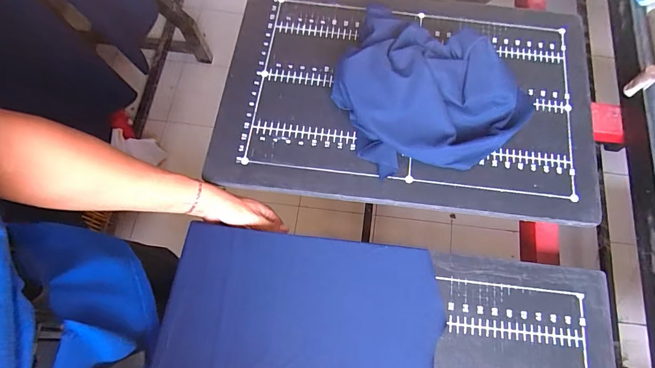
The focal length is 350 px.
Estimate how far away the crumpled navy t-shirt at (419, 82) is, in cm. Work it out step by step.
Opposite edges: (331, 96), (529, 96)
True span ≈ 29.8 cm
Span in pixels = 529 - 331 = 198 px
Distance from the camera = focal length · true span / span in pixels = 350 · 29.8 / 198 = 52.7 cm
